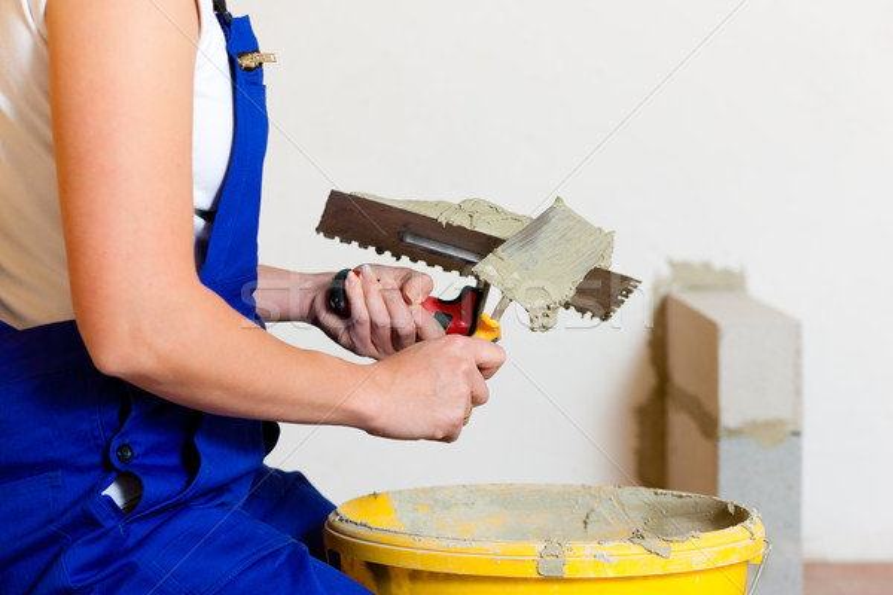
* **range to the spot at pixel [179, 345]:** 974mm
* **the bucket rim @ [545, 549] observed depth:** 1086mm
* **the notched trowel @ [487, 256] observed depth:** 1216mm
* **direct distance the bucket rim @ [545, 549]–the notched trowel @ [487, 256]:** 260mm
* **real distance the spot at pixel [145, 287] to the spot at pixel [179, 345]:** 47mm
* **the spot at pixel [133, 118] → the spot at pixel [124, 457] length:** 251mm
